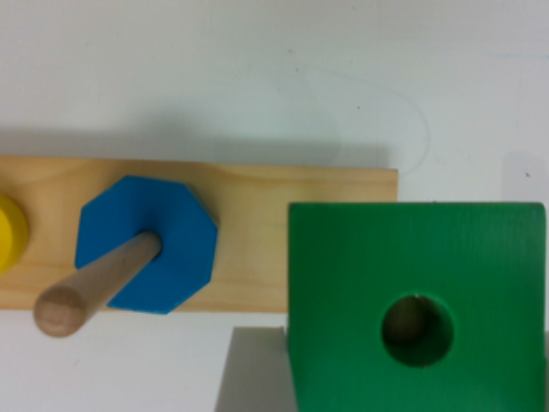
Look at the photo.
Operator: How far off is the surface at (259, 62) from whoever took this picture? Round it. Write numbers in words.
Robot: Thirty-two centimetres
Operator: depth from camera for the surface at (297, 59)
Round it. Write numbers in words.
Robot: Thirty-two centimetres
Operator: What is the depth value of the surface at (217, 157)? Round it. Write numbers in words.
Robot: Thirty-two centimetres
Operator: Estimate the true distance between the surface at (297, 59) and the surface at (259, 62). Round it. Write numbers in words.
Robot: Two centimetres
